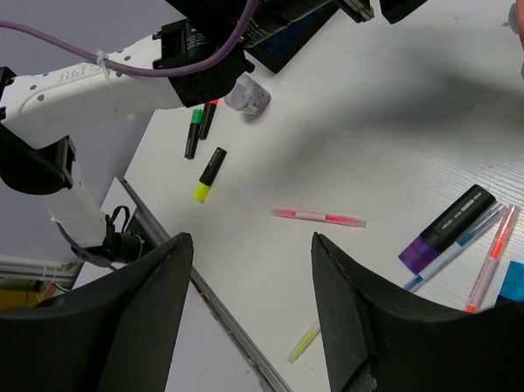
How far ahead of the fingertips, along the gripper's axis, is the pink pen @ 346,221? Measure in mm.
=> 167 millimetres
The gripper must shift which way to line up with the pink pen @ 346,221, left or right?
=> right
